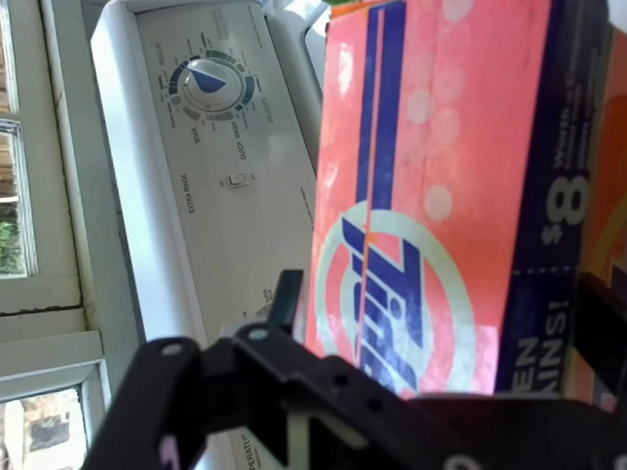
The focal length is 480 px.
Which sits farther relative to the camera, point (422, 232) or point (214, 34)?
point (214, 34)

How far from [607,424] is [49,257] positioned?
28.06 inches

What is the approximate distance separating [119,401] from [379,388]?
0.163ft

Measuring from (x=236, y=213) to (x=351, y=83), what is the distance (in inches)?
12.79

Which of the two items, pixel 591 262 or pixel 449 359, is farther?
pixel 591 262

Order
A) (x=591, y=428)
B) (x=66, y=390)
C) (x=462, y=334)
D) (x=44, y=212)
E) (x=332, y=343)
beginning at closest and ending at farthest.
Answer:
1. (x=591, y=428)
2. (x=462, y=334)
3. (x=332, y=343)
4. (x=66, y=390)
5. (x=44, y=212)

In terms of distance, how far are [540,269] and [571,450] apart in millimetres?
65

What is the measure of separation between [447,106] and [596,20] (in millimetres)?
45

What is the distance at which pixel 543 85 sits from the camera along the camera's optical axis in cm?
12.4

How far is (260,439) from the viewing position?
0.112 metres

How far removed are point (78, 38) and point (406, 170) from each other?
792 millimetres

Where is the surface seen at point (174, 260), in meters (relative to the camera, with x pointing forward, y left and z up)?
(0.460, 0.131, -0.024)

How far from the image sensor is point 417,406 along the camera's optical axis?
0.275 ft

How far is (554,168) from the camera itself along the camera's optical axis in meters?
0.130

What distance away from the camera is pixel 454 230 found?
147 mm

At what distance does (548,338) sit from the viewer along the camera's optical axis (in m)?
0.140

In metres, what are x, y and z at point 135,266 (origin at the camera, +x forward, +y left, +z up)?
(0.499, 0.181, -0.032)

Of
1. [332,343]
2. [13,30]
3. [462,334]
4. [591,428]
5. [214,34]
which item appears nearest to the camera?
[591,428]

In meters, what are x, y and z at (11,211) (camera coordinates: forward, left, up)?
(0.700, 0.424, 0.033)

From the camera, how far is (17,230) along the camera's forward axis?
68.3 centimetres

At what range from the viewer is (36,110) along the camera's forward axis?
2.442 feet

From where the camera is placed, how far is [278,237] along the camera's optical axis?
0.493m

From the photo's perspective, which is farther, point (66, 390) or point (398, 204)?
point (66, 390)
